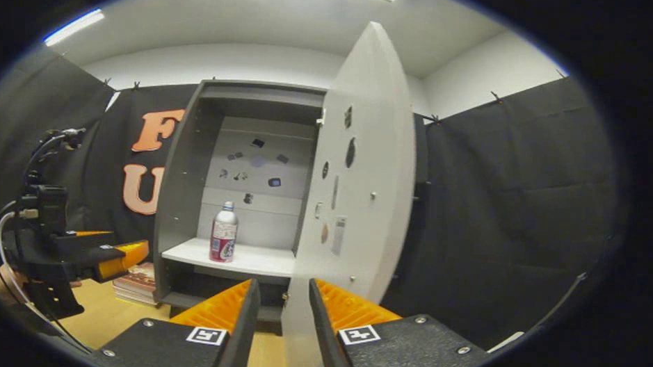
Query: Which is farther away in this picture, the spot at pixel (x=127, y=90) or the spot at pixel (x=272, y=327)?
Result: spot at pixel (x=127, y=90)
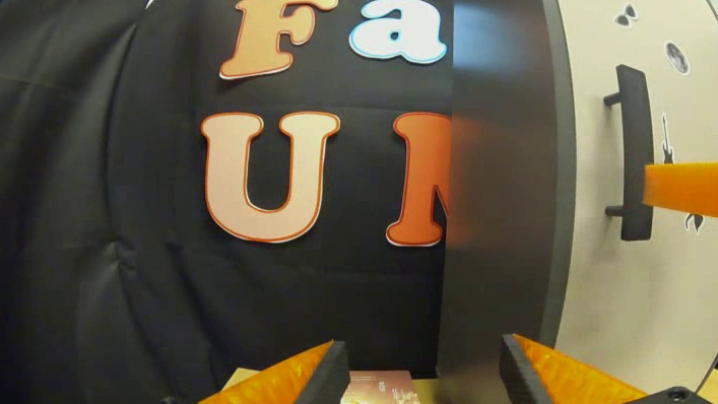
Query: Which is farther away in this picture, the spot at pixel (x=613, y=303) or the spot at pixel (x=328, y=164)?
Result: spot at pixel (x=328, y=164)
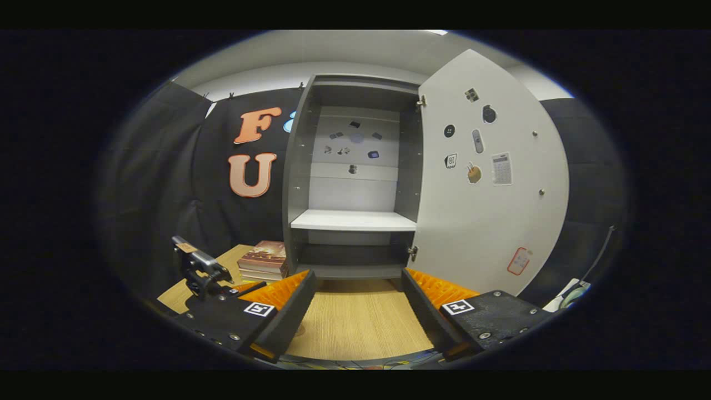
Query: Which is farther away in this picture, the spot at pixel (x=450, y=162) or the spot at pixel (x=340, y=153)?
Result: spot at pixel (x=340, y=153)
